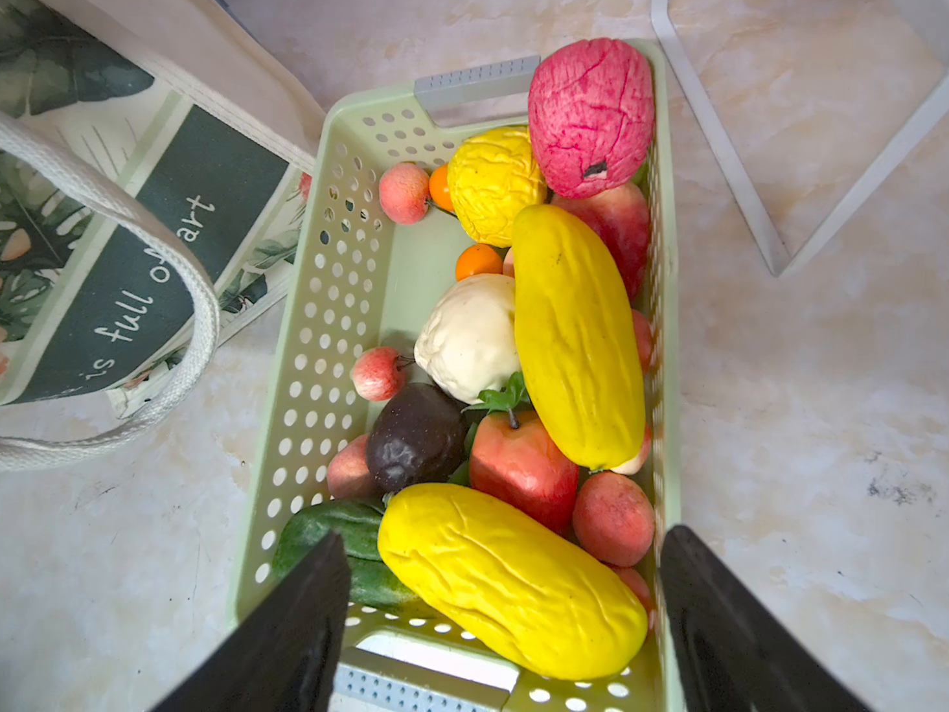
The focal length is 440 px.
Operator: how wide would u say the long yellow fruit at (575, 321) is
Tell me briefly.
Robot: Something like 5.3 centimetres.
Operator: Which would the camera see as farther away: the long yellow fruit at (575, 321) or the small glossy pink-red round fruit at (376, 373)? Tell me briefly.
Robot: The small glossy pink-red round fruit.
Operator: What's the camera depth reading for the pale-green basket at (372, 270)? Answer in a sentence.
Robot: That's 31.7 centimetres.
Operator: What length does the long yellow fruit at (575, 321) have? Tell me briefly.
Robot: Roughly 11.7 centimetres at its longest.
